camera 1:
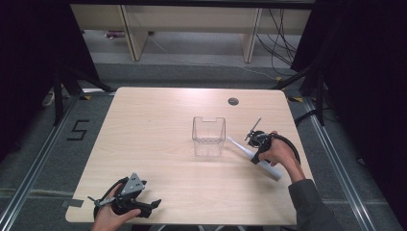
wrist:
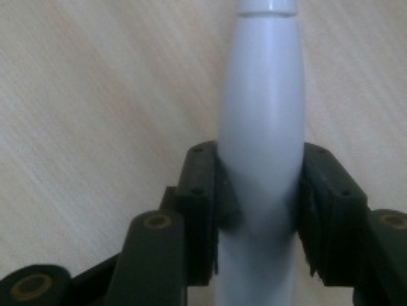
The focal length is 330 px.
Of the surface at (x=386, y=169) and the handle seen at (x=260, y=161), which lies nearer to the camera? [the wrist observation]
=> handle seen at (x=260, y=161)
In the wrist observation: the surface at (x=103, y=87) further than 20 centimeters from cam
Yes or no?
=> No
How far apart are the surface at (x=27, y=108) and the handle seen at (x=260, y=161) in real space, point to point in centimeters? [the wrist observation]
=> 9.1
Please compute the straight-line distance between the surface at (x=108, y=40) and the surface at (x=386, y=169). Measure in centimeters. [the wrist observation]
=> 11.5
